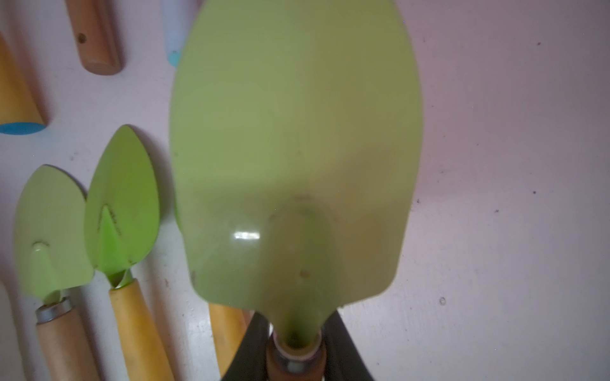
What's the depth of the spot at pixel 104,155 in this frame?
A) 10.1 centimetres
B) 16.6 centimetres
Answer: B
Let me know the depth of the spot at pixel 408,232.
A) 2.6 centimetres
B) 8.7 centimetres
C) 4.8 centimetres
D) 16.1 centimetres
Answer: D
Is the spot at pixel 116,246 farther from the camera than the spot at pixel 199,345, or is it the other way around?
A) the spot at pixel 116,246
B) the spot at pixel 199,345
Answer: B
The spot at pixel 467,120: less than 30 centimetres from camera?
A) Yes
B) No
Answer: A
